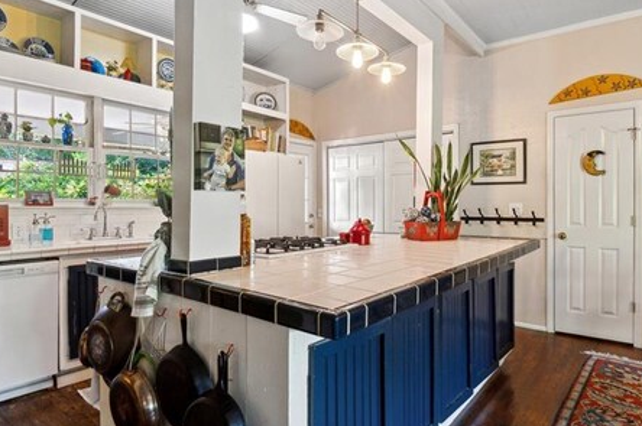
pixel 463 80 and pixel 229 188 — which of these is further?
pixel 463 80

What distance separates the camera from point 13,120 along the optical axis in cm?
307

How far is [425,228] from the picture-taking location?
266 cm

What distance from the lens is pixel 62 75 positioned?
3.07 m

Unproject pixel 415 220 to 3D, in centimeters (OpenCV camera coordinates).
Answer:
(65, 5, 273)

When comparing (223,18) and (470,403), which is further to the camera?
(470,403)

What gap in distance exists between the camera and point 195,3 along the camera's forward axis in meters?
1.47

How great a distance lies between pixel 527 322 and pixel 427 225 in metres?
2.04

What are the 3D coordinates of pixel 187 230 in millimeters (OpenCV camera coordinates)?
(-478, 62, 1489)

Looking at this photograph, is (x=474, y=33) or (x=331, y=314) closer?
(x=331, y=314)

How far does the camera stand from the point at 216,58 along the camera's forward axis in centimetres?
154

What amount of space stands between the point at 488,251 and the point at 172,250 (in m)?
1.50

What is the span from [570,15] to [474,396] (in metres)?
3.21

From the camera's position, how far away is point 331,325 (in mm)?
937

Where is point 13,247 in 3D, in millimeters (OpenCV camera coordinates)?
(-1948, 220, 2679)

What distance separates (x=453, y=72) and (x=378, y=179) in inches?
57.3

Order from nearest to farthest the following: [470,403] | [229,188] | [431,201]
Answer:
1. [229,188]
2. [470,403]
3. [431,201]

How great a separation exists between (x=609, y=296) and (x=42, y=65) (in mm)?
4852

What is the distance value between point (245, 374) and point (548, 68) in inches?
154

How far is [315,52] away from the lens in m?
4.50

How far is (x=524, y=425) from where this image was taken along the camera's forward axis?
217cm

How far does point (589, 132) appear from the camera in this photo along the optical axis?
11.5ft

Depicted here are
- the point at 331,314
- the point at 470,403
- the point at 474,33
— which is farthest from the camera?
the point at 474,33
